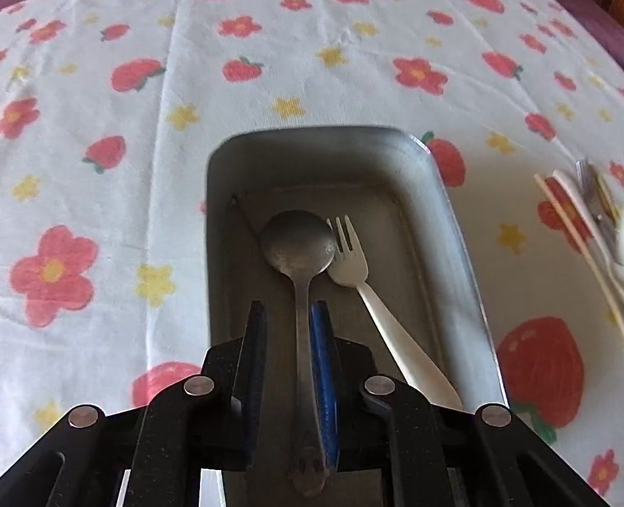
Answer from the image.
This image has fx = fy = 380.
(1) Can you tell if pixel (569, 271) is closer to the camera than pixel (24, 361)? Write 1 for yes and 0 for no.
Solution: 0
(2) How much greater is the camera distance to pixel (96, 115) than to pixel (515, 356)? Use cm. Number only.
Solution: 5.6
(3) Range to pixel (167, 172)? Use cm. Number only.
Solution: 24.3
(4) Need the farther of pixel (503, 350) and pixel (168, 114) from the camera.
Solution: pixel (168, 114)
